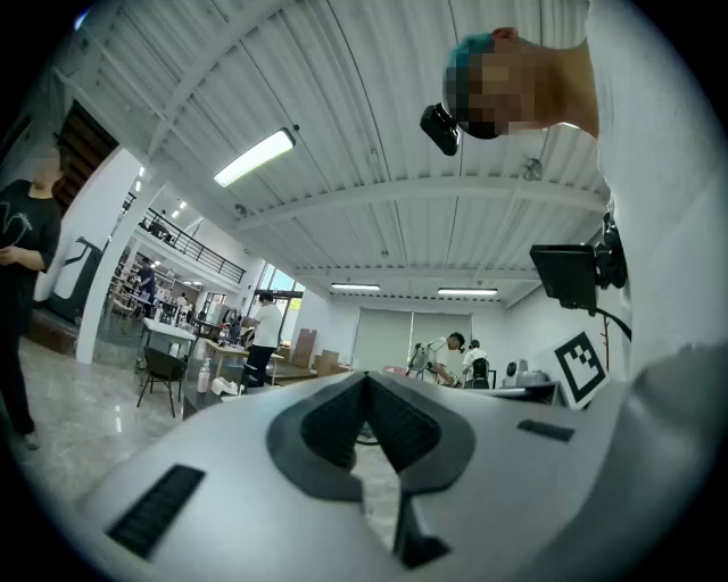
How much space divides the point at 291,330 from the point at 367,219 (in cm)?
441.2

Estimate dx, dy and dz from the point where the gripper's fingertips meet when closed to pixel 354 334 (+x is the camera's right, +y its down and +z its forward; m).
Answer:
(-0.322, 1.189, 4.768)

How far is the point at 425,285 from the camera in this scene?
4.033 metres

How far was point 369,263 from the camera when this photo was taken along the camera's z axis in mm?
3393

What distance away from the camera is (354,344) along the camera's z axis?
489.5cm

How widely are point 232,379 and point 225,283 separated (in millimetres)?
4358

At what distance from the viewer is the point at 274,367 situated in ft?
9.619

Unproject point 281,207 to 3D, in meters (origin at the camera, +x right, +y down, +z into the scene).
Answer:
(-1.154, -1.172, 2.099)

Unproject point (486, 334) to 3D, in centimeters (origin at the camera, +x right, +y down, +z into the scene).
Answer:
(323.8, 114.8, 398.0)

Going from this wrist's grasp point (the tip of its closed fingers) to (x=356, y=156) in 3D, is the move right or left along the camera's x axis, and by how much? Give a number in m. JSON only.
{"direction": "left", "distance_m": 0.090}

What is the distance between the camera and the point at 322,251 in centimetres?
320.8

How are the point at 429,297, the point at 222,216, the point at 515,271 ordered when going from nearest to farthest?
the point at 222,216 → the point at 515,271 → the point at 429,297

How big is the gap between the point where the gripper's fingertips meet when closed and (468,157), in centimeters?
189.9

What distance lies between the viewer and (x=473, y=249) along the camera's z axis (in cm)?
239.0

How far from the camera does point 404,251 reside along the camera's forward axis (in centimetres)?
280.5

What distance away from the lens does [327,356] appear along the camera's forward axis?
479.5 centimetres

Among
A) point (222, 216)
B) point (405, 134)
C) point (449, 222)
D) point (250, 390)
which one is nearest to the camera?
point (250, 390)

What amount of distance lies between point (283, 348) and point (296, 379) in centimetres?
146.1

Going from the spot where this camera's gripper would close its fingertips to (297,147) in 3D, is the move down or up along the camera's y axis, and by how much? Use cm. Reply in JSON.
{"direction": "up", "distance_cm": 147.2}

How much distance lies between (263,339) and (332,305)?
3.076 metres

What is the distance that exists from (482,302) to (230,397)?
5336 millimetres

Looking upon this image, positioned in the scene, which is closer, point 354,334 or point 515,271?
point 515,271

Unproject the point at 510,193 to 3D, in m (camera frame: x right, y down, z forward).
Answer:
(1.369, -0.930, 1.204)

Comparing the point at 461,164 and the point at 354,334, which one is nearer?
the point at 461,164

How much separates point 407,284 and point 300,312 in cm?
357.9

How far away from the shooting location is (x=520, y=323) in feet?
11.052

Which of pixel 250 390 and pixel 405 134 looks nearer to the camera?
pixel 250 390
